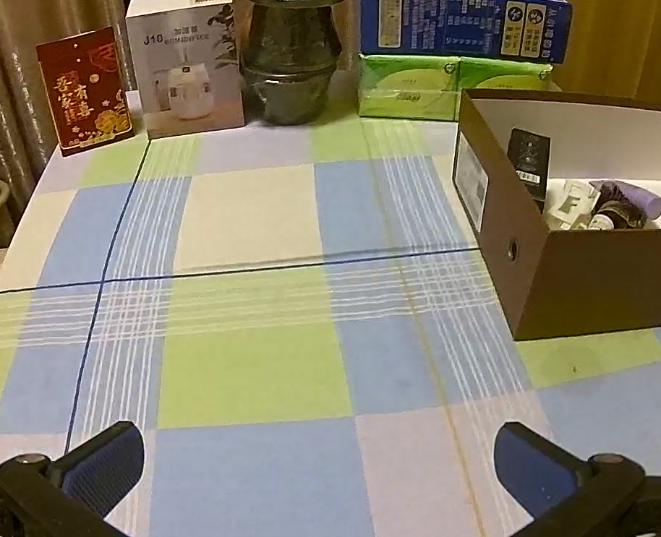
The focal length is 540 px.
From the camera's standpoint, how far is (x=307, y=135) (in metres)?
0.680

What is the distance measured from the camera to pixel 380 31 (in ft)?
2.059

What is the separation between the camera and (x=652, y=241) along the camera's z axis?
0.360 m

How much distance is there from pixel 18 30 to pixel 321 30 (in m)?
1.218

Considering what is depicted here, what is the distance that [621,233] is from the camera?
35.3cm

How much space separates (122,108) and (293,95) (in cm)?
22.4

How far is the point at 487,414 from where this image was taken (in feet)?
1.234

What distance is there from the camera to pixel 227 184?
0.599m

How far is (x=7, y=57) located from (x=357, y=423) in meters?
1.583

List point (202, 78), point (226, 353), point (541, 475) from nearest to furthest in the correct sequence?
point (541, 475) < point (226, 353) < point (202, 78)

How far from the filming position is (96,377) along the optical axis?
15.88 inches

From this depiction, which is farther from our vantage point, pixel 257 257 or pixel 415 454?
pixel 257 257

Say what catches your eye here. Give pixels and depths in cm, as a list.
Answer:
- red card box (84,88): 60.2 cm
- white humidifier box (185,59): 61.3 cm
- black carton (529,157): 49.5 cm
- brown open box (650,277): 38.7 cm
- checked tablecloth (252,305): 46.6 cm
- purple tube (645,202): 51.0 cm

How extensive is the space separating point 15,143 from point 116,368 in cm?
143.8

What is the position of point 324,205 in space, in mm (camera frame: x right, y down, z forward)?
(-6, -66, 568)

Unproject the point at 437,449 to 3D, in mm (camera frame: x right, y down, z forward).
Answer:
(75, 126, 356)

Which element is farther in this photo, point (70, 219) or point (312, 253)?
point (70, 219)

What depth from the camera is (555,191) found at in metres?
0.586
